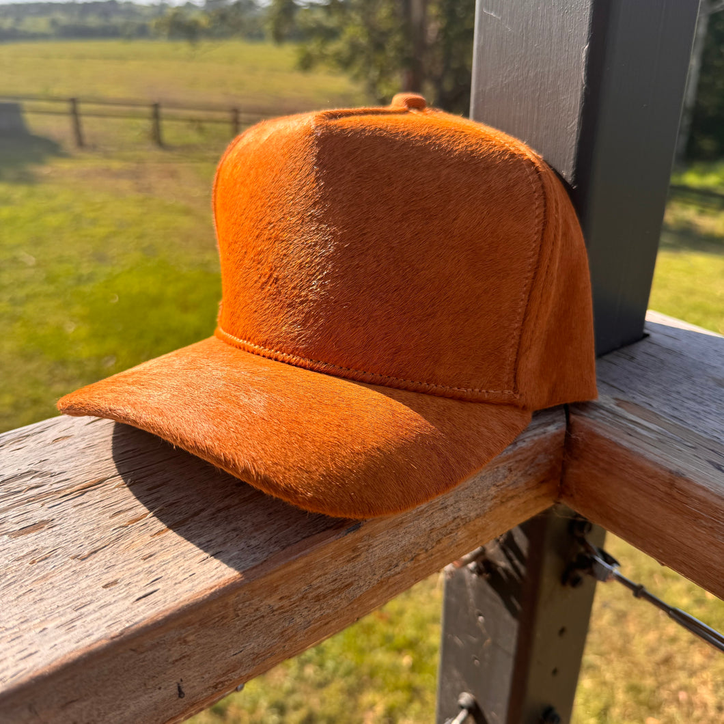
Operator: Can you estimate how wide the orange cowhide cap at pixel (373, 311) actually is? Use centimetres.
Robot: 16.8 centimetres
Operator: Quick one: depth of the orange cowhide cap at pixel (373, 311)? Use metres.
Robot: 0.351 metres
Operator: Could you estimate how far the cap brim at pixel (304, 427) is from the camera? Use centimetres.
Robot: 31.5 centimetres
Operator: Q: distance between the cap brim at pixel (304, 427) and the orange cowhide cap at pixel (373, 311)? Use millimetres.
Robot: 63 millimetres
